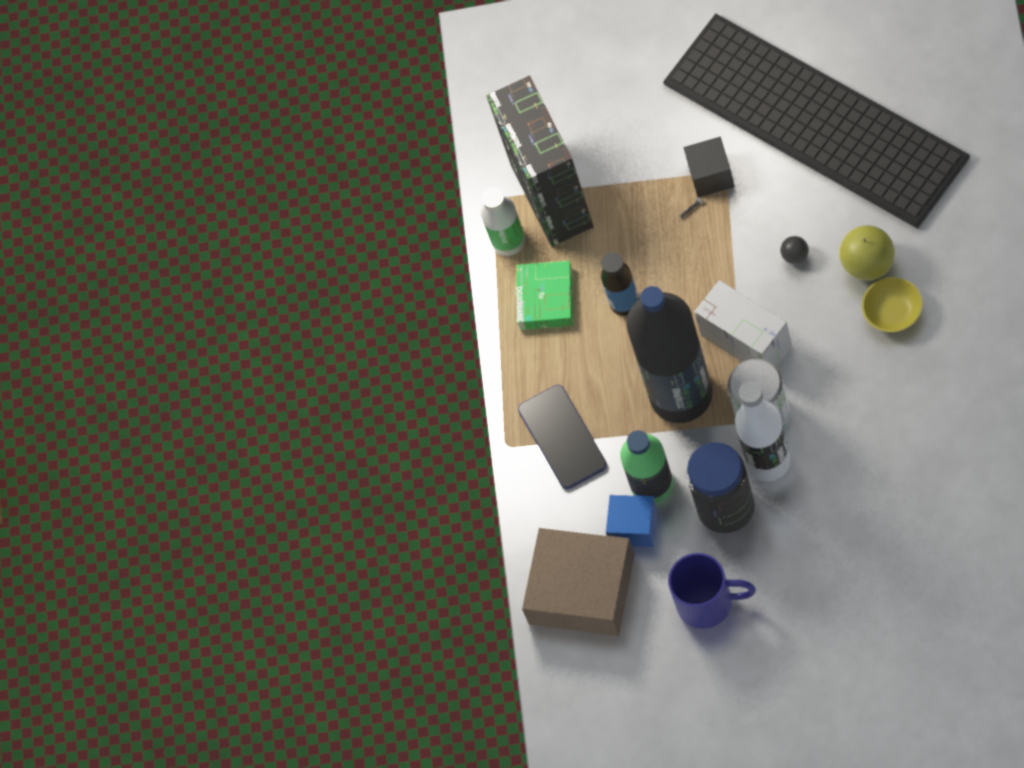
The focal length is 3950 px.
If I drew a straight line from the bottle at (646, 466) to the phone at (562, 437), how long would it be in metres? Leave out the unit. 0.19
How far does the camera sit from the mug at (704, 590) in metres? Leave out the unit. 5.28
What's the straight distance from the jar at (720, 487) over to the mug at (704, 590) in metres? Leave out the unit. 0.17
